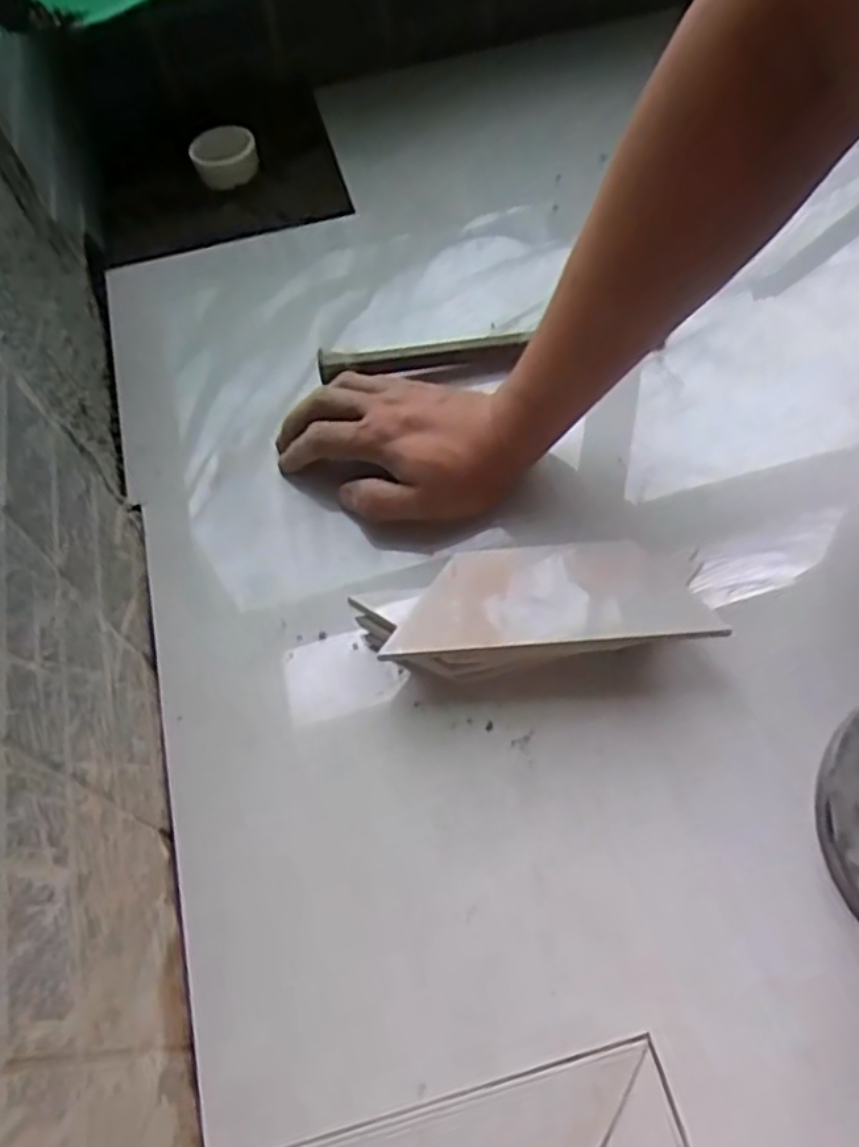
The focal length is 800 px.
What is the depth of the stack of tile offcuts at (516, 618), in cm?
44.5
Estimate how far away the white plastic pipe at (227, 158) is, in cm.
68.8
